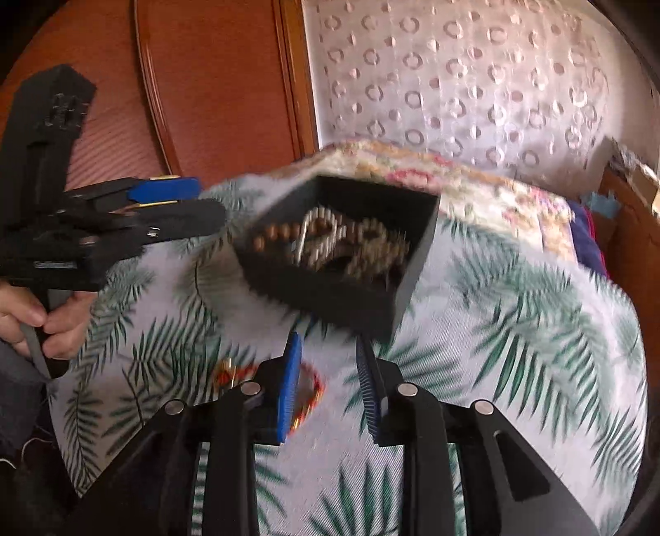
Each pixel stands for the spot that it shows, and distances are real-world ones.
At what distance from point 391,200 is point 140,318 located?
27.4 centimetres

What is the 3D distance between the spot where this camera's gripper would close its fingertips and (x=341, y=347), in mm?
42

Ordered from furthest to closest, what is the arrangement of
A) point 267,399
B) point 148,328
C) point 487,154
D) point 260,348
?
point 487,154
point 148,328
point 260,348
point 267,399

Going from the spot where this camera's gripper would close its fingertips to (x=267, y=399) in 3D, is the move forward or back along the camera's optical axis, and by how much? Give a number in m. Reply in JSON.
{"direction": "back", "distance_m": 0.055}

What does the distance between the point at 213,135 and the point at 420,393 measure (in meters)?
1.072

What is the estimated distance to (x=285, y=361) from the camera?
9.4 cm

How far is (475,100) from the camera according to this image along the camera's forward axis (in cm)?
122.0

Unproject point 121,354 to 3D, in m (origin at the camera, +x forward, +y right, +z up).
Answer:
(0.174, -0.199, -0.073)

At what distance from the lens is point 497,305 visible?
0.174 meters

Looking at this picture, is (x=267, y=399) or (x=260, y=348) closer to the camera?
(x=267, y=399)

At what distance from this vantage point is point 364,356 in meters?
0.098

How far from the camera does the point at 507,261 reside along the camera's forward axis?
0.205 metres

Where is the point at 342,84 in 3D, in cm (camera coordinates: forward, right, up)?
(165.2, 11.0, 159.9)

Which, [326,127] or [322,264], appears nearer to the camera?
[322,264]

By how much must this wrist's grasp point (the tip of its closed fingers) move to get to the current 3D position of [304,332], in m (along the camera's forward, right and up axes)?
(0.051, -0.019, -0.003)

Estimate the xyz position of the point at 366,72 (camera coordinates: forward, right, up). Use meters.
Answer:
(1.482, 0.296, 1.603)

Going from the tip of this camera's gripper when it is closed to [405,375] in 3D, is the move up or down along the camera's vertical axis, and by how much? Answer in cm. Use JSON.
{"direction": "down", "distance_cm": 2.5}

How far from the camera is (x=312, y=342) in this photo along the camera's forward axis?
0.174 meters

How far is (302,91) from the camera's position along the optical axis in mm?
1678

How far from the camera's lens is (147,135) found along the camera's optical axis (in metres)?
0.603

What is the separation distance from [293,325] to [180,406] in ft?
0.410

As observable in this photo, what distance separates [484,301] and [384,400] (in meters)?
0.152

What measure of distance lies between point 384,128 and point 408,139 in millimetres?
218

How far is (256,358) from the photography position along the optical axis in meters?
0.169

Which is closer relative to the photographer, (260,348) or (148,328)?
(260,348)

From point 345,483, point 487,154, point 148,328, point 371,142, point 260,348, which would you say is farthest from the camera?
point 487,154

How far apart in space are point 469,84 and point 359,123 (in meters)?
0.993
